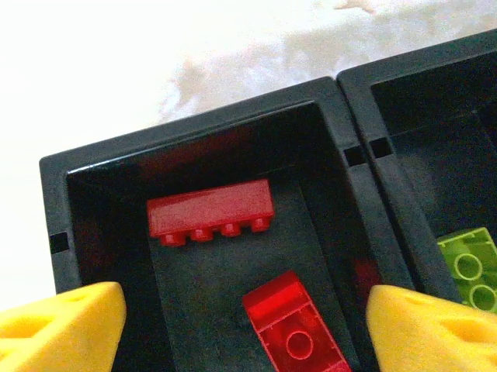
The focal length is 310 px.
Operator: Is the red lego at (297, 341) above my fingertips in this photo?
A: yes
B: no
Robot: B
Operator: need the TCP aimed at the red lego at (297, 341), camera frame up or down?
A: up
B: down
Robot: B
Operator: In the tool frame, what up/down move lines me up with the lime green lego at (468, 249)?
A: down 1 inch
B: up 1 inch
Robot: A
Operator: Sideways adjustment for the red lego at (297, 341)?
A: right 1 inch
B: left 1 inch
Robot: A
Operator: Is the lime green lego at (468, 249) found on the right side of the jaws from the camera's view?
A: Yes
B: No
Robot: A
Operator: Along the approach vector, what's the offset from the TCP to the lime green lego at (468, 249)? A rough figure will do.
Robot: 2 inches
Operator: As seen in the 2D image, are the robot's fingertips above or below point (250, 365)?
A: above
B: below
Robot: A
